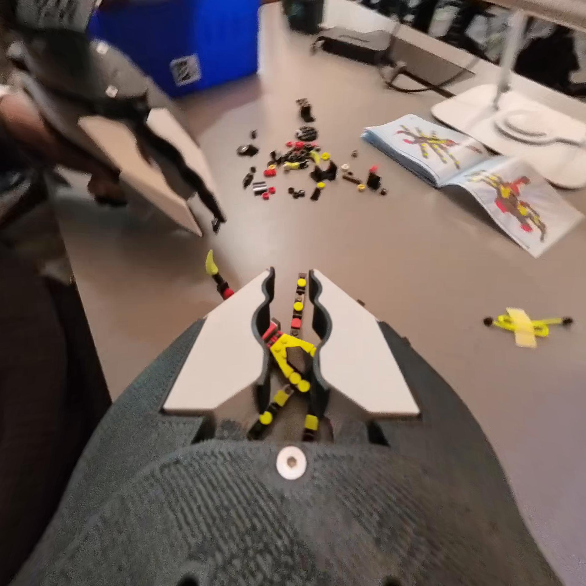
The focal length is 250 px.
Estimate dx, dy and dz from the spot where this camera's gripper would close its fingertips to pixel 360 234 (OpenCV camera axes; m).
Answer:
(0.073, -0.048, 0.113)

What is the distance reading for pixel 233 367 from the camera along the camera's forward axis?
0.246ft

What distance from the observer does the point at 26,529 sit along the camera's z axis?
0.446 feet

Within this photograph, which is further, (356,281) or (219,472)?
(356,281)

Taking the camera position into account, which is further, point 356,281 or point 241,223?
point 241,223

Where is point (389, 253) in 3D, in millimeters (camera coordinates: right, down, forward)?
(100, -41, 254)

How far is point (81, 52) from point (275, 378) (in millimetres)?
276

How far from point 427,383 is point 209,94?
1.681 ft

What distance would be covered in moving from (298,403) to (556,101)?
2.030ft

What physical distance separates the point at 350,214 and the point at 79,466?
283 millimetres

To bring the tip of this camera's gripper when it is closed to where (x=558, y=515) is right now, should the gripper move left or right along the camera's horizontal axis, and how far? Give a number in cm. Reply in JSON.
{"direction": "right", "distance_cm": 16.7}

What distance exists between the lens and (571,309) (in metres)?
0.22

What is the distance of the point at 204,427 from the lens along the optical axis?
0.06 meters

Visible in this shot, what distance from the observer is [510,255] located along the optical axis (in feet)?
0.83

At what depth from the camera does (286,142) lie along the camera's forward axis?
343mm

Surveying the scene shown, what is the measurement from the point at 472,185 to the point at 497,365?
198 millimetres

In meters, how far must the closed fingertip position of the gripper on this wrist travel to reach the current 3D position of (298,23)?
0.67

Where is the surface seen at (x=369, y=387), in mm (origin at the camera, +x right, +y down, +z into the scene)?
(21, 27, 69)

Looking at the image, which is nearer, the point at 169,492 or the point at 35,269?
the point at 169,492

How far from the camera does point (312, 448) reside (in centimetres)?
5.2

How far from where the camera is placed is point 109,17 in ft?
0.95

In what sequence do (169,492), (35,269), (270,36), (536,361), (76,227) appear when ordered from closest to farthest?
(169,492)
(536,361)
(35,269)
(76,227)
(270,36)

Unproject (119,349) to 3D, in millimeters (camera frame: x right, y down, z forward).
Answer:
(-144, 47, 204)

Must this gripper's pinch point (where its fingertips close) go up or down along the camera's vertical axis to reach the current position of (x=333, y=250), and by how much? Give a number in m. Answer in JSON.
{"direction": "up", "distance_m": 0.029}

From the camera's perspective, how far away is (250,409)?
0.236ft

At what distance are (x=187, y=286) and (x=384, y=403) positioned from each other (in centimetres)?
21.1

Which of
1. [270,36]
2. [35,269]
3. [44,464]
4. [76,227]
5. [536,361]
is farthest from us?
[270,36]
